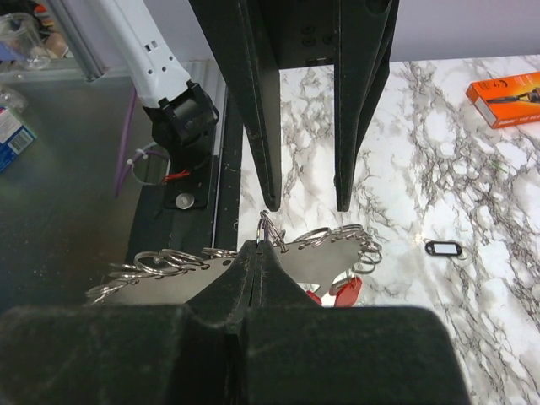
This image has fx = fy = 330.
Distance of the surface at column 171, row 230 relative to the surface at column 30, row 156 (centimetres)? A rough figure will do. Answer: 34 centimetres
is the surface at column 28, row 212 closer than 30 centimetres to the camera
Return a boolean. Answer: False
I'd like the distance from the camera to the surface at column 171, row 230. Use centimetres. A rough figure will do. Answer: 50 centimetres
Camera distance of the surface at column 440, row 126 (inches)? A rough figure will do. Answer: 23 inches
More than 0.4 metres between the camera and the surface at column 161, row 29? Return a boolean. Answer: True
